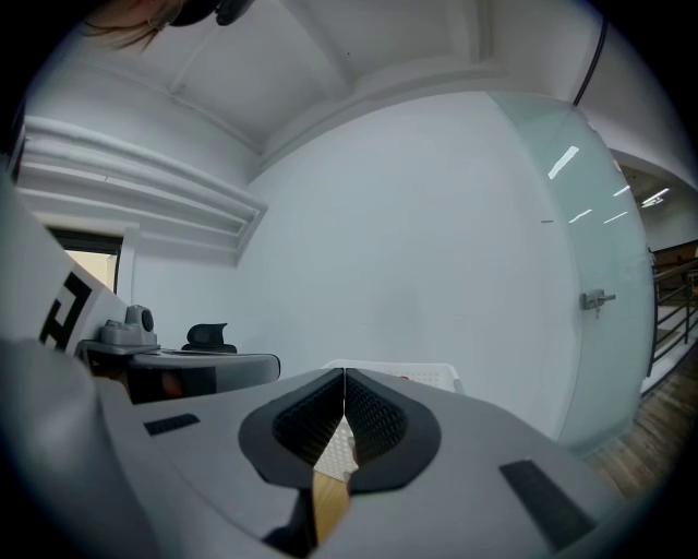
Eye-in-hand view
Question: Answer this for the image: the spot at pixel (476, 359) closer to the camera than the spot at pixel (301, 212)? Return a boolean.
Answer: true

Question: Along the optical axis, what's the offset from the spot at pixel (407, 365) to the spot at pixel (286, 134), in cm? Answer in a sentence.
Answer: I'd say 95.7 cm.

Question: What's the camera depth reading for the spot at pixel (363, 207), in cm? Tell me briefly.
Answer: About 88.7 cm.

